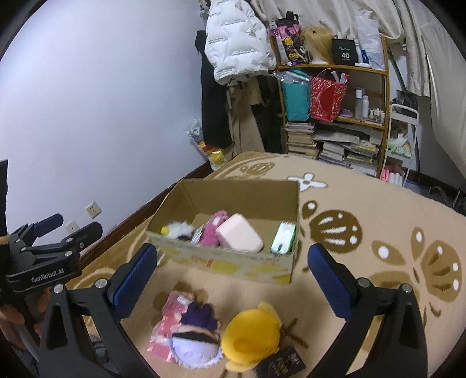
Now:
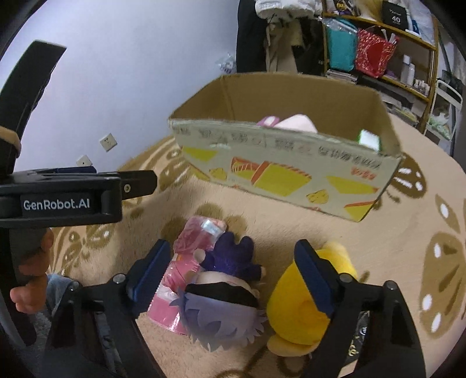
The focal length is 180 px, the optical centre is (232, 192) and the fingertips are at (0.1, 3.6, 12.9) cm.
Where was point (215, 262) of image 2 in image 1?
[187, 320]
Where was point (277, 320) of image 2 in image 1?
[228, 351]
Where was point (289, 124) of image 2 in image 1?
[228, 226]
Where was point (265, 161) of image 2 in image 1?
[210, 258]
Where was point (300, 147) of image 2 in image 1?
[226, 254]
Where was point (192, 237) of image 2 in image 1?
[172, 306]
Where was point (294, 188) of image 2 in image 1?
[234, 271]
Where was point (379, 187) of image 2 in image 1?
[288, 268]
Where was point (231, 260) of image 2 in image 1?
[197, 318]
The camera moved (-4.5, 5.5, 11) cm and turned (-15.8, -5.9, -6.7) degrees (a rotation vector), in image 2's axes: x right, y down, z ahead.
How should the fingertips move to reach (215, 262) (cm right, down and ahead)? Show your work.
In image 1: (187, 320)
Lens distortion: too large to triangulate
Depth by eye ~ 15.5 cm
Right of the camera ~ -1.6 cm
Down from the camera ~ 6.3 cm
From the fingertips = (right, down, depth) - fingertips = (-1.6, 6.3, 15.5) - (0.1, 3.6, 12.9) = (-1.7, 2.7, 2.6) cm
Between the fingers? no
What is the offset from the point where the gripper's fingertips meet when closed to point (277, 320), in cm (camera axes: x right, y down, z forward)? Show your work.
In image 1: (228, 351)
Lens distortion: too large to triangulate
Depth by eye ~ 11.3 cm
Right of the camera ~ 3.5 cm
Down from the camera ~ 10.2 cm
From the fingertips = (right, down, depth) - fingertips = (3.5, 10.2, 11.3) - (0.1, 3.6, 12.9) = (3.4, 6.6, -1.6) cm
Between the fingers? no
